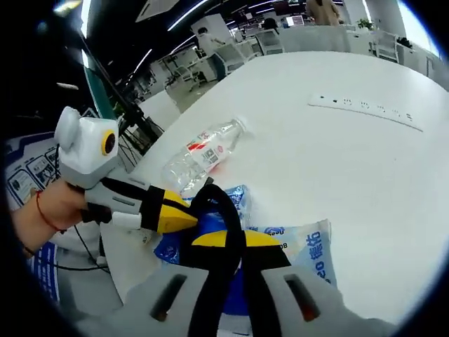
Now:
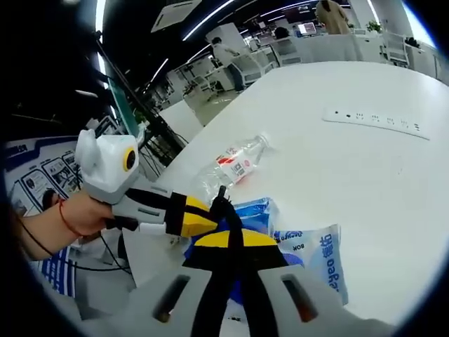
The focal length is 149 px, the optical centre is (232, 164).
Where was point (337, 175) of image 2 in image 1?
[324, 163]
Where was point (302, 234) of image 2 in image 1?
[285, 231]
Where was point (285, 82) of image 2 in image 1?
[267, 69]
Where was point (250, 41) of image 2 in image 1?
[236, 32]
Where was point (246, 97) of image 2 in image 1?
[226, 84]
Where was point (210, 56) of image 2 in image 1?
[195, 47]
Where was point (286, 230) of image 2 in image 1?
[265, 226]
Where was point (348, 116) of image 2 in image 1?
[335, 101]
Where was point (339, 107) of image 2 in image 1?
[324, 92]
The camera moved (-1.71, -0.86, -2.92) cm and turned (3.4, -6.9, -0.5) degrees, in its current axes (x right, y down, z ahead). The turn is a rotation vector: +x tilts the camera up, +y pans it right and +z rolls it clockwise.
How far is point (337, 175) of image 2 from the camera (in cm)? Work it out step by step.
In image 1: (324, 163)
Lens distortion: too large to triangulate
Depth ≈ 18.7 cm
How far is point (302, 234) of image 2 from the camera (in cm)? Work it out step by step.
In image 1: (285, 231)
Lens distortion: too large to triangulate
Depth ≈ 15.5 cm
